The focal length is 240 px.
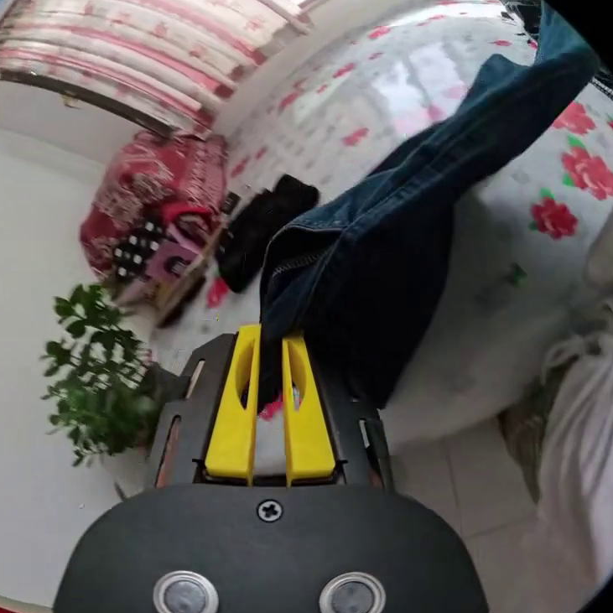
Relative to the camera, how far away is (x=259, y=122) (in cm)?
134.3

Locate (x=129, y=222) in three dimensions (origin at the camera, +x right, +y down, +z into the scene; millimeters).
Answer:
(-846, -436, 911)

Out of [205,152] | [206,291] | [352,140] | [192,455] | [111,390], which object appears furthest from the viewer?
[205,152]

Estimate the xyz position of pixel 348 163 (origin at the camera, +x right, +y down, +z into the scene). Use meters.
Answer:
(0.129, -0.409, 0.611)

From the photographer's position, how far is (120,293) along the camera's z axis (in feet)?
3.166

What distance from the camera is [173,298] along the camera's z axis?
0.928m

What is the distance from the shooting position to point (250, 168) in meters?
1.089

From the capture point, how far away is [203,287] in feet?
2.962

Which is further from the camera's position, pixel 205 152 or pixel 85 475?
pixel 205 152

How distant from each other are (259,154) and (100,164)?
147.2 cm

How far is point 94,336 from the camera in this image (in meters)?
0.435

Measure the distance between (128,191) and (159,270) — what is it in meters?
0.429

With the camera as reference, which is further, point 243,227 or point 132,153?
point 132,153

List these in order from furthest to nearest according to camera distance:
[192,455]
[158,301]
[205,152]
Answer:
[205,152] > [158,301] > [192,455]

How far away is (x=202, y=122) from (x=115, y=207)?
1.049 m

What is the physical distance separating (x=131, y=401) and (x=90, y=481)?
52.2 centimetres

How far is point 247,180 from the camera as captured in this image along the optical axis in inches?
40.91

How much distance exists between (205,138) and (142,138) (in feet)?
1.632

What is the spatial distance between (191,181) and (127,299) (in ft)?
2.355

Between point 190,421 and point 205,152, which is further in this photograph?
point 205,152

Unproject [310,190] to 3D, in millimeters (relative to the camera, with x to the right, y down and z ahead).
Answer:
(18, -319, 615)

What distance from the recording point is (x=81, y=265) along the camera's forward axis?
90.7cm

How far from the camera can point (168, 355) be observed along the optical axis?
0.934 m
